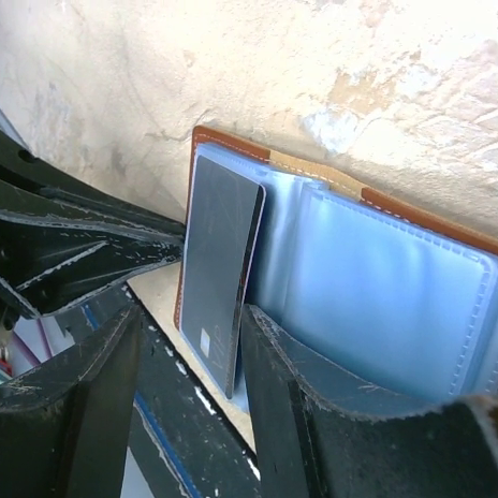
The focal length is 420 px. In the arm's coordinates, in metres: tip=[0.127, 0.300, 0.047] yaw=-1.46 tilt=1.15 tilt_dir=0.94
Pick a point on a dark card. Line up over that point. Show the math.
Dark card: at (221, 247)
Where the gripper would land: (228, 306)
Gap right in the picture ≈ -0.004 m
Gap up in the picture ≈ 0.023 m
Picture right, in the arm's axes = (cos(yaw), sin(yaw)) = (cos(-1.46), sin(-1.46)) = (0.111, -0.994)
Picture up, in the arm's axes = (-sin(yaw), cos(yaw)) = (0.994, 0.111)
Move = gap right × picture right + gap up × picture up = -0.004 × (0.111, -0.994) + 0.023 × (0.994, 0.111) = (0.022, 0.007) m
Goal = tip + move = (0.127, 0.300) + (0.022, 0.007) = (0.149, 0.307) m
Distance to move = √(0.022² + 0.007²) = 0.023 m
Lined up to begin with (within 0.02 m)? 0.023 ≥ 0.02, so no
